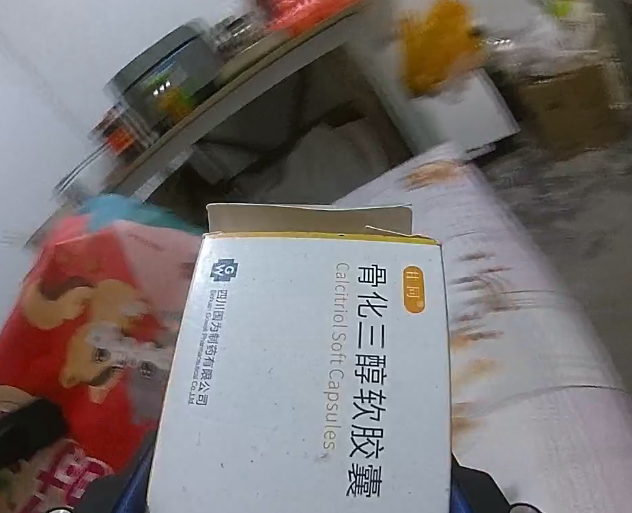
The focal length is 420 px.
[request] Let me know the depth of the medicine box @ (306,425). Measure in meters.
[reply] 0.088 m
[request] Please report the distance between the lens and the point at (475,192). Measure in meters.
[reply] 0.470 m
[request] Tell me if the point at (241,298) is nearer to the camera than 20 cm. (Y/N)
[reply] Y
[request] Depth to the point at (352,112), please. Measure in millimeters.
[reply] 1542 mm
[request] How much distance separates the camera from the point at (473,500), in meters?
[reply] 0.075 m
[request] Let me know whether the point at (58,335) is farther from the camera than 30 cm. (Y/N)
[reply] N
